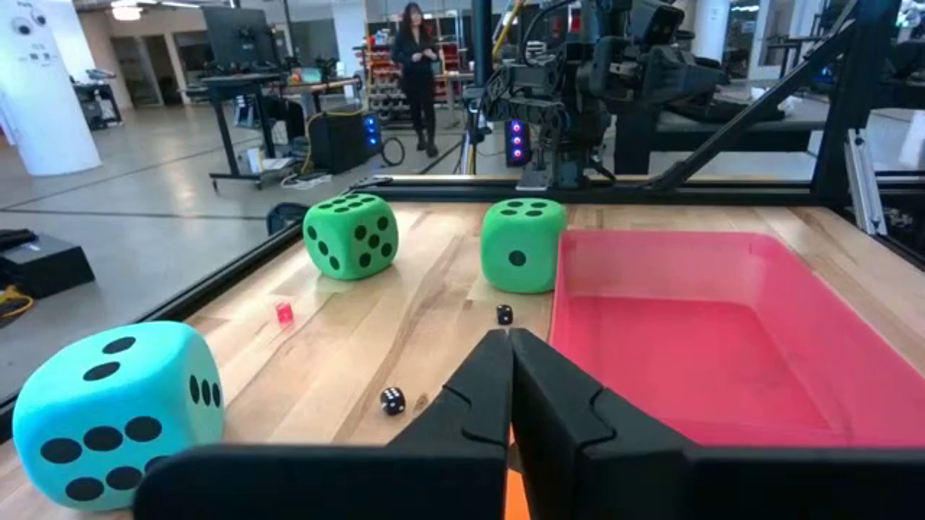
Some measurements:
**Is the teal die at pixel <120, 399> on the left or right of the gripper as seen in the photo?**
left

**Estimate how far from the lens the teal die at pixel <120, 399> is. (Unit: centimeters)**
24.3

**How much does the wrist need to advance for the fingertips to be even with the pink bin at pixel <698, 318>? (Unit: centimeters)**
27.8

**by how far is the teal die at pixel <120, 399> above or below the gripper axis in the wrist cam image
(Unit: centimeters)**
down: 9.4

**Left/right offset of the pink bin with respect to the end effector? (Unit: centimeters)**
right: 19.5

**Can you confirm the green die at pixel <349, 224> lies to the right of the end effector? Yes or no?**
No

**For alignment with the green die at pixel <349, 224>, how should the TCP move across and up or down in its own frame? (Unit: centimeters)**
left: 13.7, then down: 7.5

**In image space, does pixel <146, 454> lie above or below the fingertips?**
Below

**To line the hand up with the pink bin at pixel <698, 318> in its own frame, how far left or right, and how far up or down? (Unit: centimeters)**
right: 19.5, then down: 13.2

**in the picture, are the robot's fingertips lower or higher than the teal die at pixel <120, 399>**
Higher

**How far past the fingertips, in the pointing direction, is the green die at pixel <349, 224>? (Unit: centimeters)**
38.5

